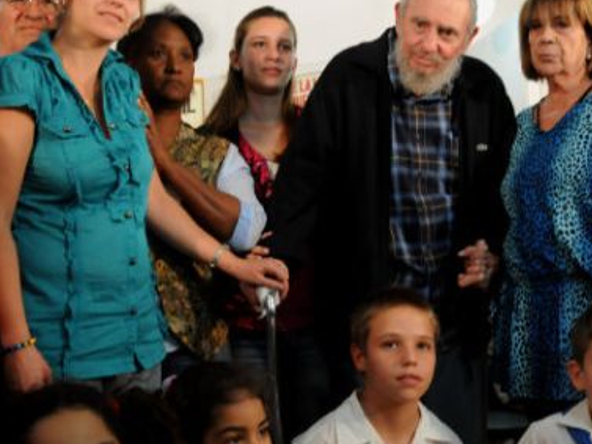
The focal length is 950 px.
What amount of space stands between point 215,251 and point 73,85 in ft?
1.69

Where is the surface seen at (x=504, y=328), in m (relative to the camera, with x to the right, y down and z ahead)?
(0.49, 0.25, 2.21)

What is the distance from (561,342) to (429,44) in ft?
2.40

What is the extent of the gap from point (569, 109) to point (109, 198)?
1.06 meters

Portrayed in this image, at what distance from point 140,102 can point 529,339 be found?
39.9 inches

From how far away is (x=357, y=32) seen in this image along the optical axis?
590 cm

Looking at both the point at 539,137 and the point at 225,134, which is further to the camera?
the point at 225,134

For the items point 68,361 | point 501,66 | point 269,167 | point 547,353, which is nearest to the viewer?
point 68,361

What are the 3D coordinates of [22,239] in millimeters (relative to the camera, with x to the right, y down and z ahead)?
(-475, 30, 1686)

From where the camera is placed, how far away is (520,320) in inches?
85.0

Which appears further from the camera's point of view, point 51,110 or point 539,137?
point 539,137

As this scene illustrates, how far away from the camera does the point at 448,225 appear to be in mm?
2215

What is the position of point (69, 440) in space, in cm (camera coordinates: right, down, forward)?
(-34, 33, 144)

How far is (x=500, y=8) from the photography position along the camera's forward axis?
5999 millimetres

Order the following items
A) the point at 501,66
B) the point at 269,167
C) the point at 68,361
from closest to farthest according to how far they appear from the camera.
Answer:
the point at 68,361 < the point at 269,167 < the point at 501,66

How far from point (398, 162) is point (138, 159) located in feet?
2.20

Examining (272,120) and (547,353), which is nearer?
(547,353)

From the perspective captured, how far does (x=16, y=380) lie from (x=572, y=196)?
1.21 meters

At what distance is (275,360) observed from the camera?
7.25 ft

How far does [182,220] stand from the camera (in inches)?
81.2

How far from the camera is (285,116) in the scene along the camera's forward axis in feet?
8.65

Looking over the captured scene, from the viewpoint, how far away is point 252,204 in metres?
2.29

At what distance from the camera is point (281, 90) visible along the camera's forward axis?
104 inches
